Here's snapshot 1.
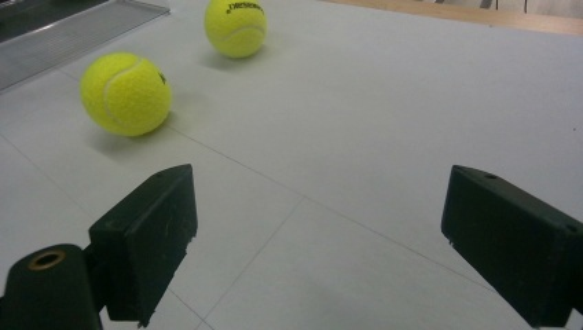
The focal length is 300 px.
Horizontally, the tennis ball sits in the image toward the left.
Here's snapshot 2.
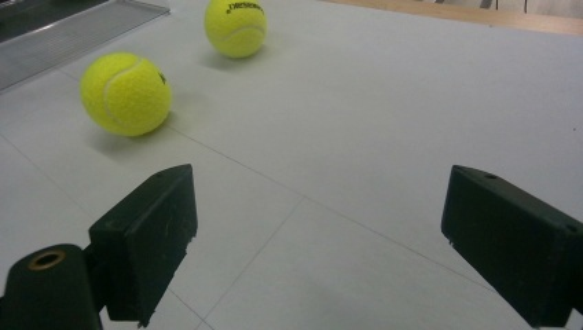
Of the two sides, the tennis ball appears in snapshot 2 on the left.
